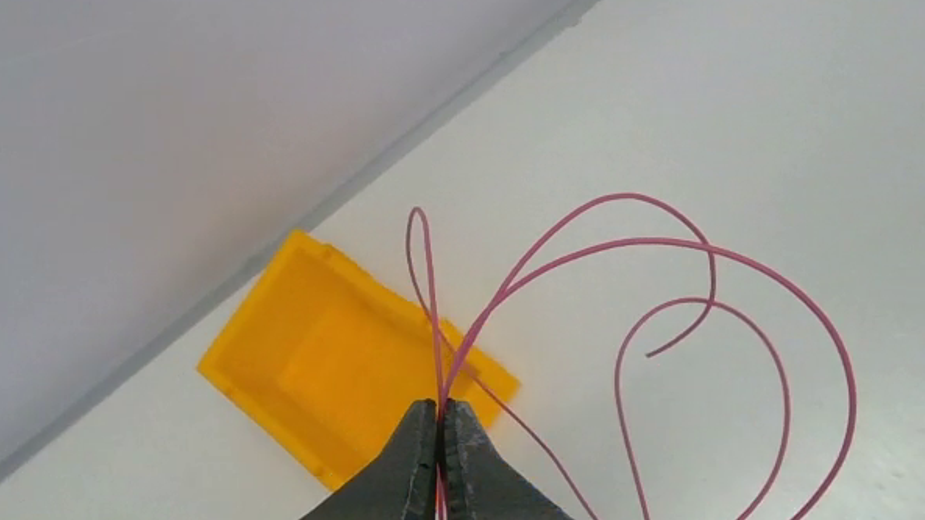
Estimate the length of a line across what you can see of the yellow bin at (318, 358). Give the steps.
True size ≈ 12.3 cm
Opposite edges: (262, 426), (386, 288)
Size in the image = √((386 - 262)² + (426 - 288)²) = 186 px
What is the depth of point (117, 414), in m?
0.581
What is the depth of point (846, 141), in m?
0.442
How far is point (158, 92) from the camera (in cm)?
41.7
